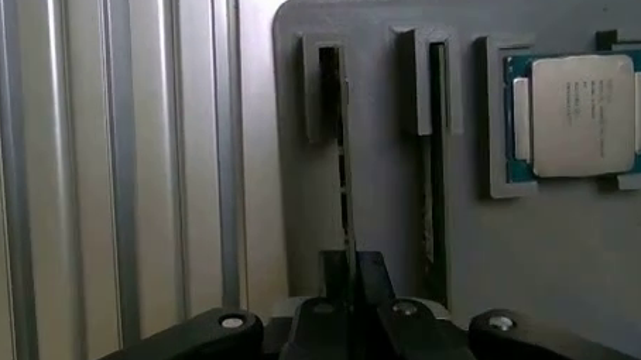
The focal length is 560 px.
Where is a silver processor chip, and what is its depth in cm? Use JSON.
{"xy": [583, 93], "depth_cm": 19.1}
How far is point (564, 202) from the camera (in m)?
0.21
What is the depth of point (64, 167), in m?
0.20
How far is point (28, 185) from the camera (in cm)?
20.4
